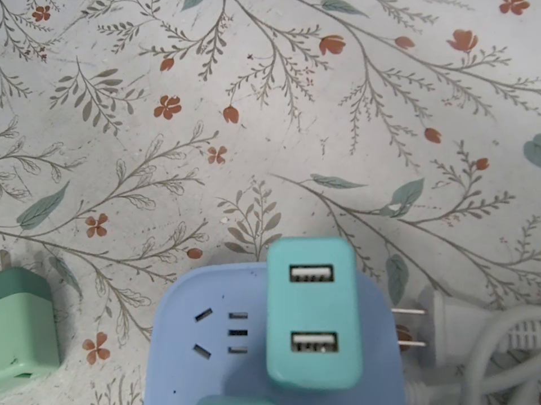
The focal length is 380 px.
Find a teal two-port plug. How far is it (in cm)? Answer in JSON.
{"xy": [311, 323], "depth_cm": 10.3}
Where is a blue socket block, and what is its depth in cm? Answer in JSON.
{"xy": [206, 353], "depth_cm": 14.9}
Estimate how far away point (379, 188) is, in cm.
19.6
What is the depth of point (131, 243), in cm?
20.2
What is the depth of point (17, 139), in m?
0.23
